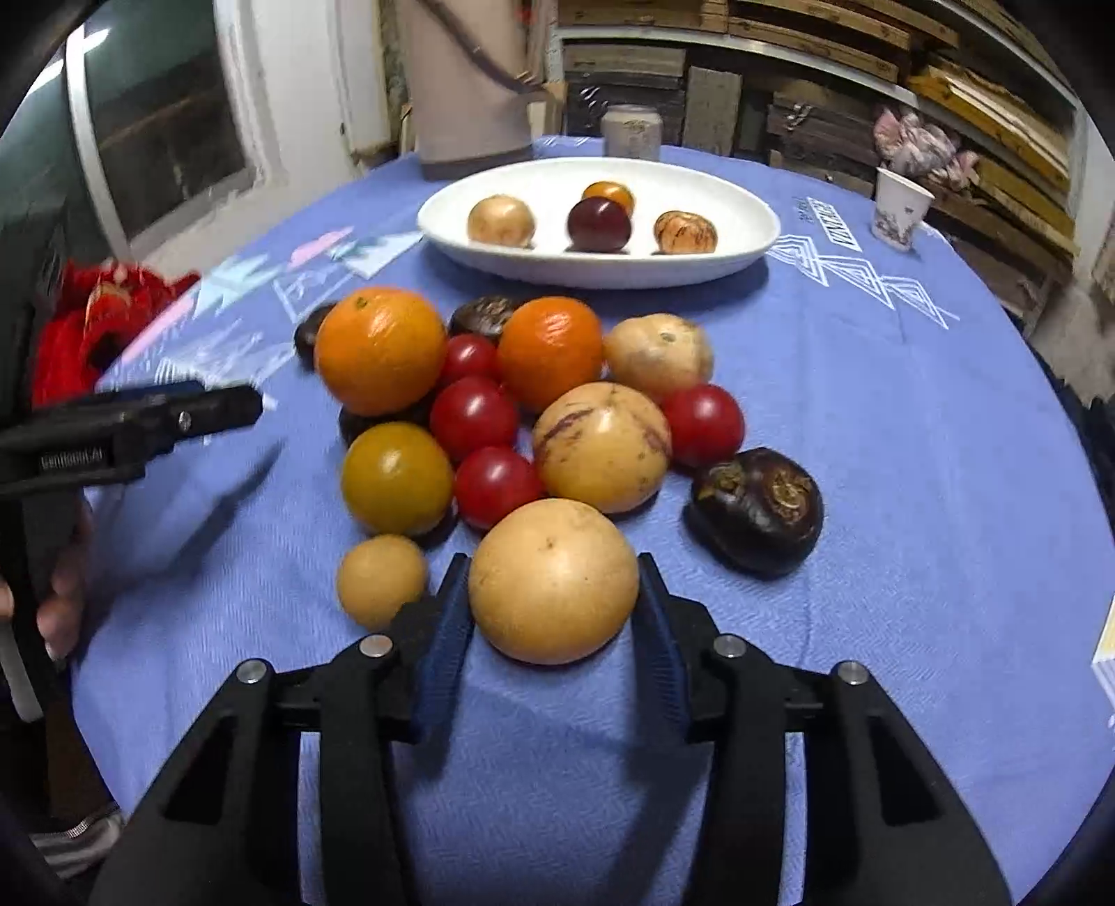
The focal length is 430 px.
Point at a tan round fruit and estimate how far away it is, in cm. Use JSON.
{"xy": [555, 573], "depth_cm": 9.7}
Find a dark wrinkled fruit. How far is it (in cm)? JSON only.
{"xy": [757, 507], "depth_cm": 11.6}
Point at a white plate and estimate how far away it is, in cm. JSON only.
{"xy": [551, 187], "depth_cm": 33.7}
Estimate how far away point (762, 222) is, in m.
0.243
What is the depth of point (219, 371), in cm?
21.7
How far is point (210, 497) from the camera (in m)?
0.153
